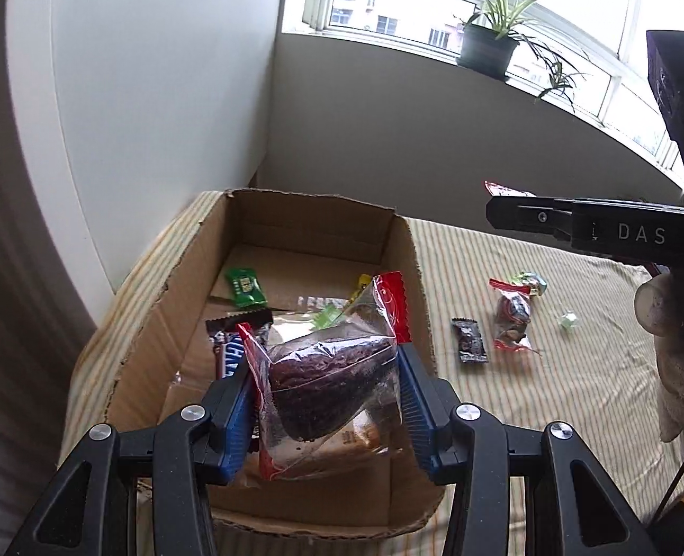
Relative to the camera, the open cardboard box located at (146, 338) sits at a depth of 16.4 cm.
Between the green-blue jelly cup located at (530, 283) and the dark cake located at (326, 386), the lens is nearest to the dark cake.
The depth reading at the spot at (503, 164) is 75.5 cm.
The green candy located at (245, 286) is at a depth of 27.0 cm.
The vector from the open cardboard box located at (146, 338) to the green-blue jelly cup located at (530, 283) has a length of 37.1 cm.
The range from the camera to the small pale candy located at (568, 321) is 30.5 cm.
